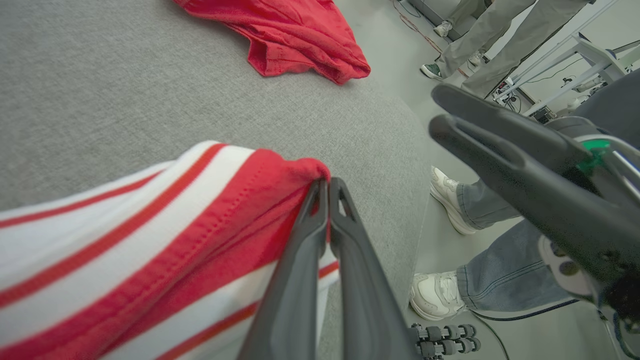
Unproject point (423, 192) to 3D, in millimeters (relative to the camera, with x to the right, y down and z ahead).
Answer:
(112, 22, 263)

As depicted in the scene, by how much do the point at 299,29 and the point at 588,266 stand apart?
8.77 inches

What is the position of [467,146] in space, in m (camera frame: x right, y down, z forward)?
(0.051, -0.009, 0.084)

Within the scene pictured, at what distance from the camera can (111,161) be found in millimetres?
97

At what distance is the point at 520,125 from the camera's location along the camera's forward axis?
0.381 ft

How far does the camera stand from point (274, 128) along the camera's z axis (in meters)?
0.164

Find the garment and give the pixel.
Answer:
(175,225)

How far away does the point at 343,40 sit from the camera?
0.231m

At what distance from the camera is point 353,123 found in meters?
0.229

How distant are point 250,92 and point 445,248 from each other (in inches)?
29.60

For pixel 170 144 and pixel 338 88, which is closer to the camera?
pixel 170 144

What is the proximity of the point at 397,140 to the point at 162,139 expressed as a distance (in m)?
0.224

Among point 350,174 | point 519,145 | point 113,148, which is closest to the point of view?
point 113,148

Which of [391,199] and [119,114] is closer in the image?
[119,114]

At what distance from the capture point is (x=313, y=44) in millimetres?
215

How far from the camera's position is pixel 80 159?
0.298ft

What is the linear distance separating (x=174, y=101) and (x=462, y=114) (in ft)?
0.494

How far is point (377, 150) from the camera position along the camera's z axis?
233 millimetres
